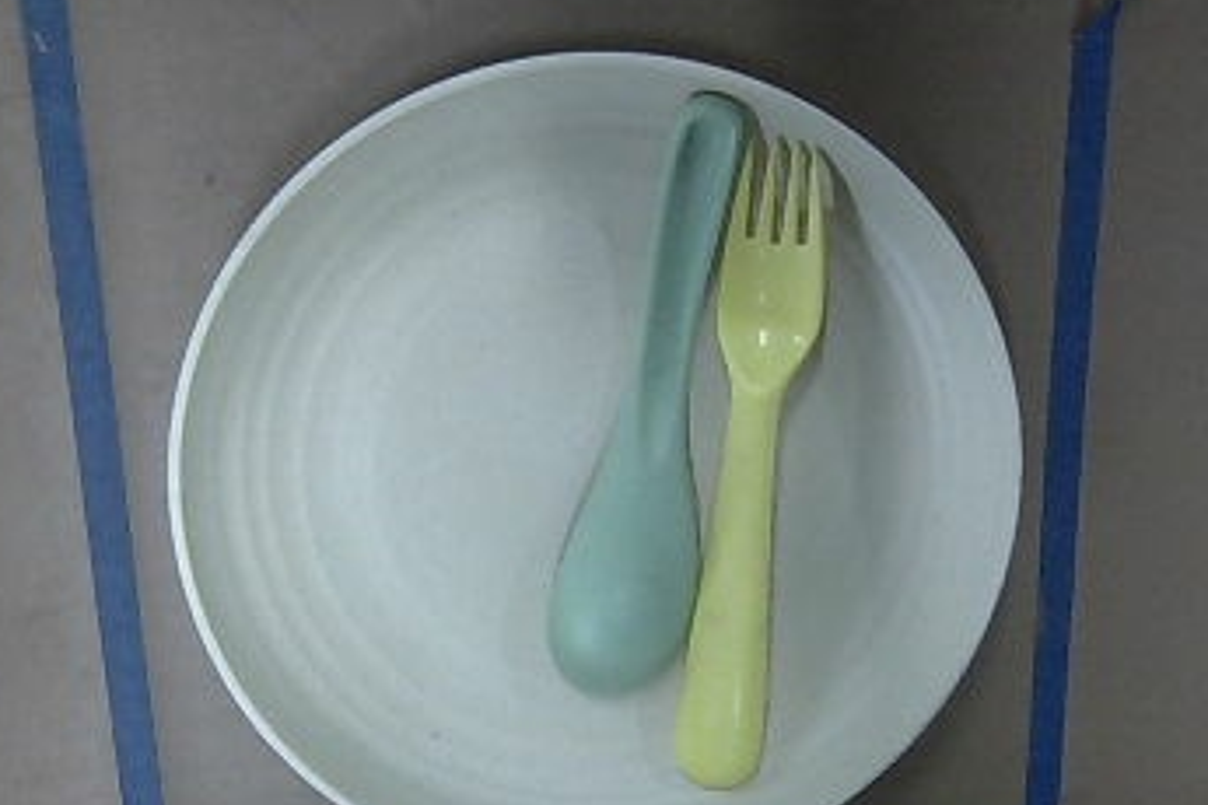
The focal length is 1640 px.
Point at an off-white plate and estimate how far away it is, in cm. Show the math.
Position in the image: (414, 334)
Opposite edges: (169, 467), (1020, 467)
Size in the image = 1020 − 169 = 851 px
Physical size ≈ 20.6 cm
Depth = focal length × physical size / size in the image = 1640 × 20.6 / 851 = 39.7 cm
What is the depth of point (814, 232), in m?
0.381
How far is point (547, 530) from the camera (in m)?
0.414
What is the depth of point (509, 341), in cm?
39.5
